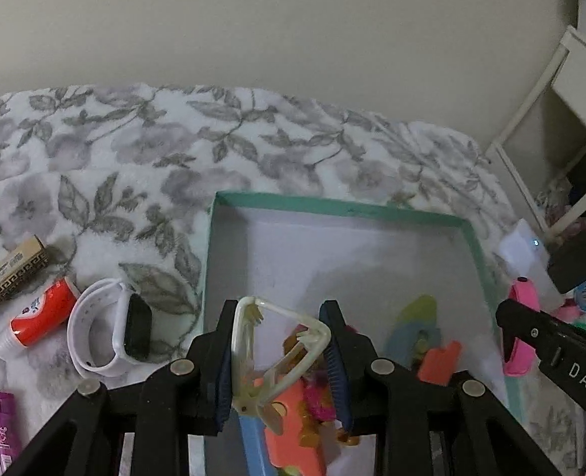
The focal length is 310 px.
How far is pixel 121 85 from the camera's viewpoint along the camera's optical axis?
0.28m

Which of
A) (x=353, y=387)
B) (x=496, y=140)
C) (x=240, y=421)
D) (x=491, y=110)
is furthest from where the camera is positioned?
(x=496, y=140)

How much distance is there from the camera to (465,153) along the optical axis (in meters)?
0.39

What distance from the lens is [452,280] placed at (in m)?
0.25

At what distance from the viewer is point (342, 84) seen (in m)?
0.35

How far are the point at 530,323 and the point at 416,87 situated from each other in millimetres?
352

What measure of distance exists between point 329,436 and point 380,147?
289 mm

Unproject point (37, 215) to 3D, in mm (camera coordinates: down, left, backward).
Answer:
(-17, 199, -181)

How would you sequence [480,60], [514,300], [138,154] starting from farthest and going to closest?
[480,60], [138,154], [514,300]

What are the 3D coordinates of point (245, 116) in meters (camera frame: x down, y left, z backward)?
(-0.124, 0.048, -0.297)

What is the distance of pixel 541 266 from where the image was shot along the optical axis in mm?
266

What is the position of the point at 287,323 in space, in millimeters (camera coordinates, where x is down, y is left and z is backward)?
(55, 3, -194)

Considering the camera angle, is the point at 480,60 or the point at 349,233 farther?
the point at 480,60

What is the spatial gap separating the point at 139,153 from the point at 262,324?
0.18 meters

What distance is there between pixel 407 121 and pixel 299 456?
0.41 metres

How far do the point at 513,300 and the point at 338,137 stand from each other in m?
0.24

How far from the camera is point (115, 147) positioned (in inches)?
9.28

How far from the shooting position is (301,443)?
0.14 m

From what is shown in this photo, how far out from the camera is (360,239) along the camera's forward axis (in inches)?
9.64

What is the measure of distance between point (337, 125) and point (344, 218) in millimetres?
144

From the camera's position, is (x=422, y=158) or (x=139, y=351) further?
(x=422, y=158)

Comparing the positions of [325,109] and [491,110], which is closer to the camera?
[325,109]

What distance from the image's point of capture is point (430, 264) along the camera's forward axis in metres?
0.25
